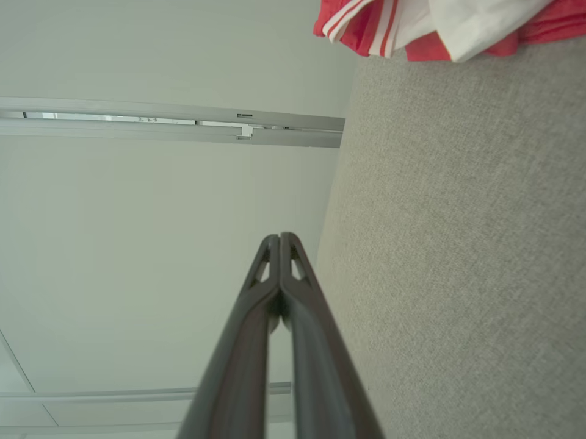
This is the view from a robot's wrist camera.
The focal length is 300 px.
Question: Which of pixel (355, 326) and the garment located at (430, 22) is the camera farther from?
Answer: Pixel (355, 326)

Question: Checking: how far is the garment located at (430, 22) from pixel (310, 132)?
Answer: 52.0 centimeters

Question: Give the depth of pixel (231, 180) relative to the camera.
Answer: 69.0 centimeters

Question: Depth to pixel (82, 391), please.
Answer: 100.6 centimeters

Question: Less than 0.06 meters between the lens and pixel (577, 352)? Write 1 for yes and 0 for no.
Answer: 0

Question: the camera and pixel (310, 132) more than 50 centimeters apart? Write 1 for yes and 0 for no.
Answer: 1

